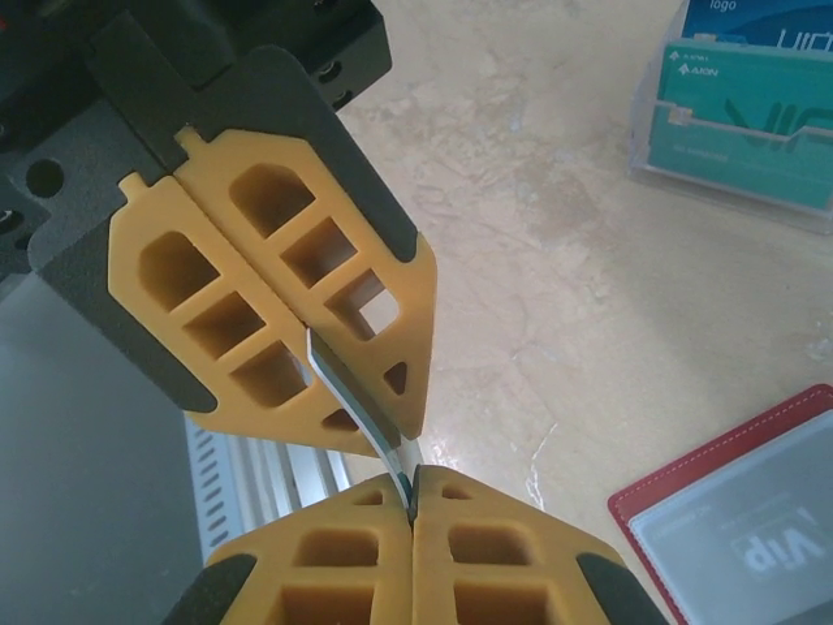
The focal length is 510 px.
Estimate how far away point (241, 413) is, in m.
0.088
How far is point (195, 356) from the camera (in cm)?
8.4
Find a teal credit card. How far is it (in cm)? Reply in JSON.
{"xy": [745, 113], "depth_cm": 24.0}
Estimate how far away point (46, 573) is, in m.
0.437
